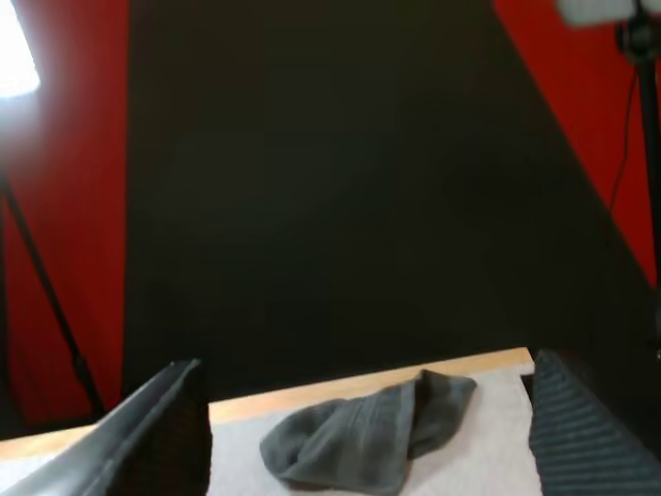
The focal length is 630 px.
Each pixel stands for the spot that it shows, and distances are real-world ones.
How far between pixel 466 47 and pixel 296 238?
0.494 m

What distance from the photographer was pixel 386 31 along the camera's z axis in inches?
46.11

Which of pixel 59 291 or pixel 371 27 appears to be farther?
pixel 59 291

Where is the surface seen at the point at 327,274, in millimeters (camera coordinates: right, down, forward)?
(-21, 35, 1319)

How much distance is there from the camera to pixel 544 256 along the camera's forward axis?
4.130 feet

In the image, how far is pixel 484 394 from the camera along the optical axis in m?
0.813

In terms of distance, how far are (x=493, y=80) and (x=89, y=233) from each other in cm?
89.8

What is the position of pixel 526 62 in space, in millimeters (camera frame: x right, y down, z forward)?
(345, -358, 1160)

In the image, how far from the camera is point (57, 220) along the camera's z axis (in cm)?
138.1

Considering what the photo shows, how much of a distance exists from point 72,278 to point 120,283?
0.113 metres

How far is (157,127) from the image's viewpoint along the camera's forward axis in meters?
1.283

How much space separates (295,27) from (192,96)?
0.246m

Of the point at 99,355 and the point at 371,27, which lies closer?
the point at 371,27

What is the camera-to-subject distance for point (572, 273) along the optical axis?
1.262 metres

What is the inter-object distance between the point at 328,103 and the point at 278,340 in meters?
0.521

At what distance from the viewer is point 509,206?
1.236 meters

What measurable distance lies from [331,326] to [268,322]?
5.49 inches

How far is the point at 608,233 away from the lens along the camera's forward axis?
1229mm

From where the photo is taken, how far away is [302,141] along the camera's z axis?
1247 millimetres

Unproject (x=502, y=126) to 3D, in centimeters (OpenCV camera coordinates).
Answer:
(31.1, -24.8, 119.4)
